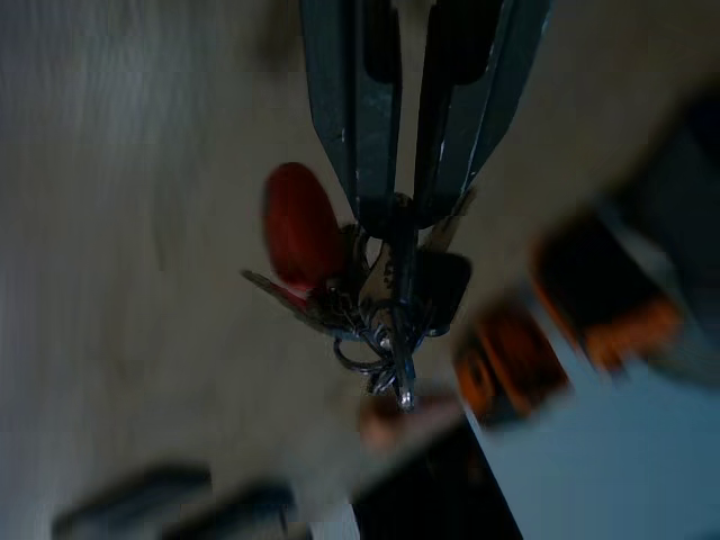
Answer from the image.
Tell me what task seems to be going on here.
The gripper seems to be picking up or carrying a bunch of keys.
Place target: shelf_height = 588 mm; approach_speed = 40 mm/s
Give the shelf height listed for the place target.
588 mm
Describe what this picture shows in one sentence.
A dark two-fingered gripper holds a bunch of keys with a red oval fob, with blurry orange-and-black objects and other dark items in the background.
Depth to pixel (x=150, y=68), please. Measure in cm.
About 15.5 cm.
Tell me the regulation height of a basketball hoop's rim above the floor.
A regulation basketball rim is 10 feet (about 3.05 metres) above the floor.
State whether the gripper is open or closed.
It is mostly closed, with its fingertips pinching an item.
